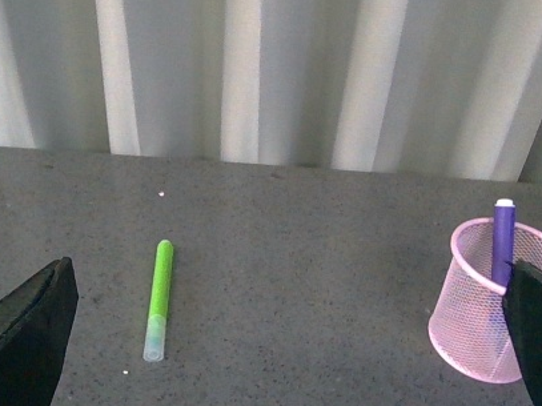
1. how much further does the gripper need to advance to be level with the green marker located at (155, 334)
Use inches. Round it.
9 inches
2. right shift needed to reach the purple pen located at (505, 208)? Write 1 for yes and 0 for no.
1
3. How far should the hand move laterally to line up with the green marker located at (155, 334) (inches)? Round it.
left 3 inches
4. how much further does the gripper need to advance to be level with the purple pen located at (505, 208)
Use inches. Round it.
10 inches
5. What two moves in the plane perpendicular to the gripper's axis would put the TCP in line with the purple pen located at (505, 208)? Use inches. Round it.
right 8 inches; down 6 inches
